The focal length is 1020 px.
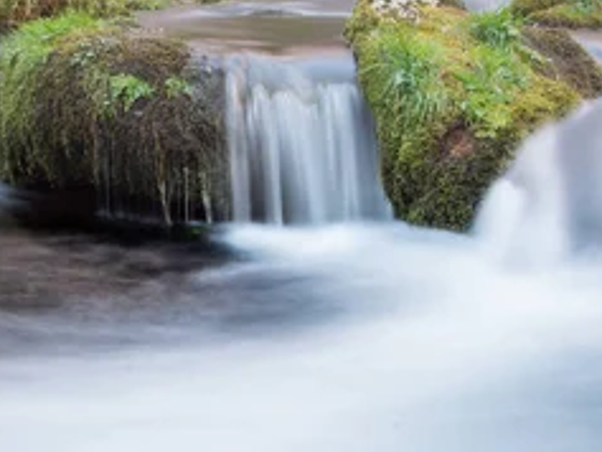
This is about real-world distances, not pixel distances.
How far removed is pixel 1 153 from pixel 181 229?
1.53 m

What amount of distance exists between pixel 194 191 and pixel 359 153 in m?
1.02

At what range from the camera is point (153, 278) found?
211 inches

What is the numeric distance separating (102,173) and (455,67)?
2223mm

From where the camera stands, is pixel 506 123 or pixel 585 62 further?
pixel 585 62

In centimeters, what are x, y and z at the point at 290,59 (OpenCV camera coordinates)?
(-8, -110, 675)

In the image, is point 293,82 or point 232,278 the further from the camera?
point 293,82

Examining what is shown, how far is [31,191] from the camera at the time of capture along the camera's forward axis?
21.7 ft

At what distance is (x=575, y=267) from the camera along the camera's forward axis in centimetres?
536

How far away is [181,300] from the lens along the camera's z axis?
199 inches

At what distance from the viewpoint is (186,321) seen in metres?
4.82

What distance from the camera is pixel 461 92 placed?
5.80m

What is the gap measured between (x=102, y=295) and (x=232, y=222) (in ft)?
4.28

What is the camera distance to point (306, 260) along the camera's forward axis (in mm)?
5708

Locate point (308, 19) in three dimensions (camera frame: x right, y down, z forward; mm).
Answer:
(57, -1949, 9639)

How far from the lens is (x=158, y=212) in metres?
6.23

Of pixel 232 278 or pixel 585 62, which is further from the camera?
pixel 585 62

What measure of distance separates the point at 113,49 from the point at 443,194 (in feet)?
7.17

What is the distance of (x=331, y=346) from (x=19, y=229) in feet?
7.87

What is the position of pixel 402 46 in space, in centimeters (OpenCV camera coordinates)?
(59, -107, 618)

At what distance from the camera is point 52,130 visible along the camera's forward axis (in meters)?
6.35
